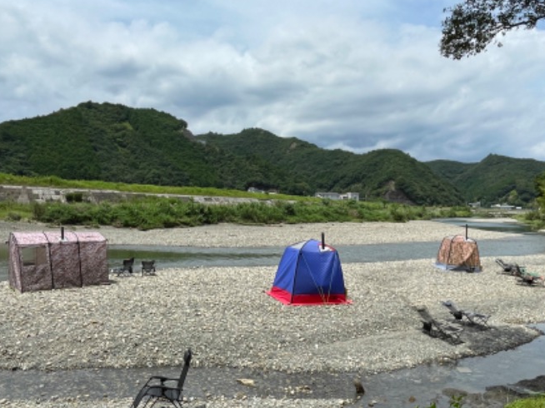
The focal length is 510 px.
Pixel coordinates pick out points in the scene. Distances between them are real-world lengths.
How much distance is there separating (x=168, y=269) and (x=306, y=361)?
56.5 feet

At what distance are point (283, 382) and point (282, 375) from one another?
564mm

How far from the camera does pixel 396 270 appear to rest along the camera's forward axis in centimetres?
3242

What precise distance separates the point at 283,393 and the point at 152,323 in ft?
19.7

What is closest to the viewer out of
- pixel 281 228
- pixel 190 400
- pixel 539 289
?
pixel 190 400

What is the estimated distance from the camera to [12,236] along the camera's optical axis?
22.8 meters

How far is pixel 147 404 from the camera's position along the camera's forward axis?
1148 centimetres

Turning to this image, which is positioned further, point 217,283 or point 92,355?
point 217,283

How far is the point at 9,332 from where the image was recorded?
52.2 feet

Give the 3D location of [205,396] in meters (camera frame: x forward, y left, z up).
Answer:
(12.34, 1.62, -4.68)

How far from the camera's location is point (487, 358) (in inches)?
625

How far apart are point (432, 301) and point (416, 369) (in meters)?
9.90

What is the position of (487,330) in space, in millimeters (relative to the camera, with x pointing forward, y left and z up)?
(18621, -7973, -4690)

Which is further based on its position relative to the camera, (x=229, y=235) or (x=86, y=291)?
(x=229, y=235)

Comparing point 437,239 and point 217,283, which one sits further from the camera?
point 437,239

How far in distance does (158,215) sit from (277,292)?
46.5 m

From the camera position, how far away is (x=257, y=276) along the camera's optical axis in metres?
26.4

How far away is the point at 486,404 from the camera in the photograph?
12.1 m

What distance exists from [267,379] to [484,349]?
25.2ft

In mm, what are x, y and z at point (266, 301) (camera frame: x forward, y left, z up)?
(20648, 248, -3937)

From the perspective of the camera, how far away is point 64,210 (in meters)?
61.6

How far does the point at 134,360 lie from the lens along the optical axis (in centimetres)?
1466

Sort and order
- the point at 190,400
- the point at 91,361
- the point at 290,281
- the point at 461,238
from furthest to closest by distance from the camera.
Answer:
1. the point at 461,238
2. the point at 290,281
3. the point at 91,361
4. the point at 190,400
